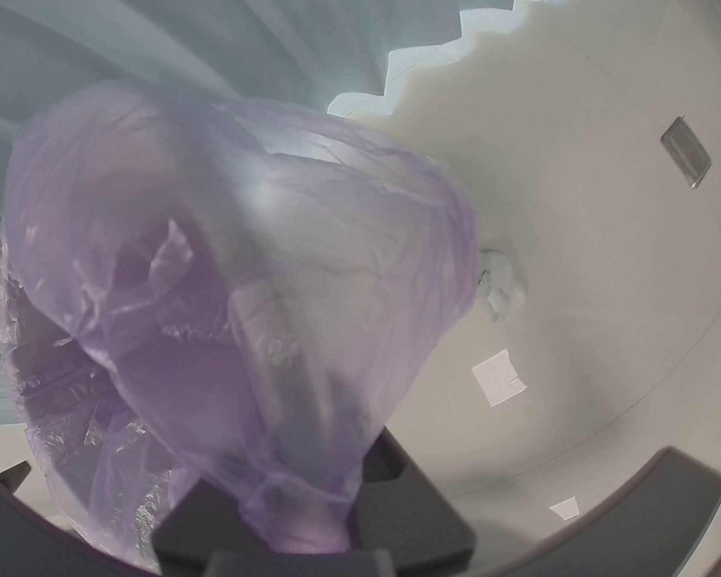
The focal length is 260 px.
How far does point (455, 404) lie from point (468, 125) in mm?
471

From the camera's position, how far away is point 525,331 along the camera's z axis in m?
0.372

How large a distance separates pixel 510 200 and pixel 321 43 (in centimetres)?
41.0

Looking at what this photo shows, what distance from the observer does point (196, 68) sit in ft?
0.687

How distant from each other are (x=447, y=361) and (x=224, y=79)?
54.0cm

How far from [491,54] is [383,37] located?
21.2 cm

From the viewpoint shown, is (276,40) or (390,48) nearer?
(276,40)

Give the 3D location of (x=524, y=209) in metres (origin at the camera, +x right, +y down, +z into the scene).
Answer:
(0.262, -0.114, 0.366)

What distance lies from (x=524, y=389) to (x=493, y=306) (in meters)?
0.165

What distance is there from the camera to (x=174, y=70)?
8.32 inches

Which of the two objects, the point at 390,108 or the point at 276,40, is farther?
the point at 390,108

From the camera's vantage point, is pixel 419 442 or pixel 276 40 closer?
pixel 276 40

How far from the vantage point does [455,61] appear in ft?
1.242

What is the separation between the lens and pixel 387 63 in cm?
39.9

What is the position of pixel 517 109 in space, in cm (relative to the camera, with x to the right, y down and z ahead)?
(28.6, -29.2, 35.1)

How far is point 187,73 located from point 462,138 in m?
0.445

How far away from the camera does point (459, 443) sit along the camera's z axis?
1.327 feet

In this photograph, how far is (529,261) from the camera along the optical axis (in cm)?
36.8

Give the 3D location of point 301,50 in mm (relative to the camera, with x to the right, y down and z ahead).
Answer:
(-87, -409, 323)

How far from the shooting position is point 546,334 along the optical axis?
1.180ft

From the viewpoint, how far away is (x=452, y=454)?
0.407 metres
